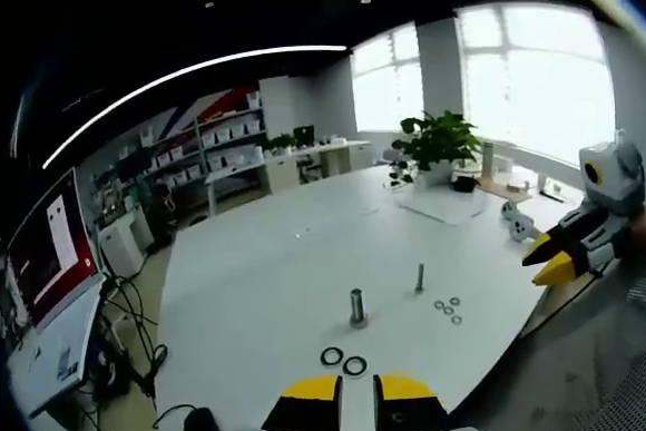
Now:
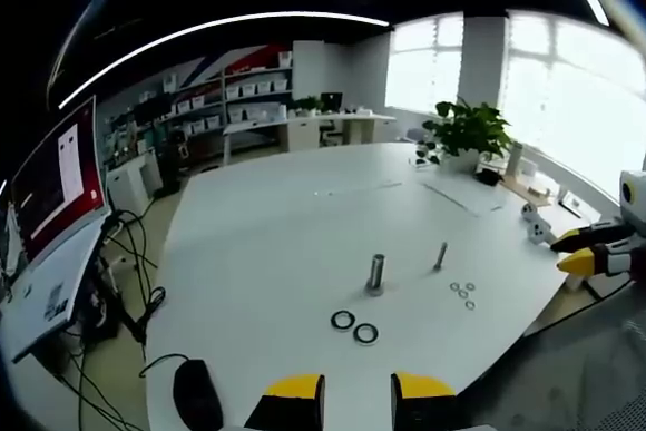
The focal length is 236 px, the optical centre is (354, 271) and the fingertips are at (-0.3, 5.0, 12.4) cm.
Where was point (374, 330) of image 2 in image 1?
[363, 361]
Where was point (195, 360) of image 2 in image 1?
[201, 408]
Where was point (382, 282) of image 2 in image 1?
[365, 314]
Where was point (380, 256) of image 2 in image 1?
[357, 291]
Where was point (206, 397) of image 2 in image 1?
out of view
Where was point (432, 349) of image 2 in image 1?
[422, 370]
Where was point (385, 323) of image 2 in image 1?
[373, 353]
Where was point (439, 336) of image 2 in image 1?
[428, 357]
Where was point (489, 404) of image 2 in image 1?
[501, 406]
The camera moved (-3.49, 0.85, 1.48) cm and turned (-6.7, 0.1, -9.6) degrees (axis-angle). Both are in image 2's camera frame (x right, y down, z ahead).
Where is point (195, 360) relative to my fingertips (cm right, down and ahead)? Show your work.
Same point in image 1: (201, 408)
Lens distortion: too large to triangulate
Depth by eye ≈ 25.4 cm
Right of the camera ≈ -21.9 cm
Down from the camera ≈ 12.1 cm
From the fingertips = (right, down, depth) - fingertips = (-21.9, 12.1, 25.4) - (-0.3, 5.0, 12.4) = (-21.6, 7.1, 13.0) cm
Would closing now pinch that exact spot? no
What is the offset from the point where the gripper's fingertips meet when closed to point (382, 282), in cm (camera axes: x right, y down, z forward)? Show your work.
Same point in image 1: (365, 314)
Lens distortion: small
Corrected for the turn = (365, 314) rotated by (6.7, -0.1, 9.6) degrees = (360, 287)
Shift in x = 360 - 382 = -22 px
Pixels from centre = 360 - 354 = 6 px
Depth = (focal length * move right - pixels from centre * move ahead) / shift = (236 * (-3.49) - 6 * 1.48) / (-22) = (-823.64 - 8.88) / (-22) = -832.52 / (-22) = 37.8 cm
Right of the camera = (x - centre x) * depth / focal length = (382 - 354) * 37.8 / 236 = 4.5 cm
Down from the camera = (y - centre y) * depth / focal length = (282 - 271) * 37.8 / 236 = 1.8 cm
From the fingertips = (right, down, depth) - fingertips = (4.5, 1.8, 37.8) - (-0.3, 5.0, 12.4) = (4.8, -3.2, 25.4) cm
Would closing now pinch that exact spot? no
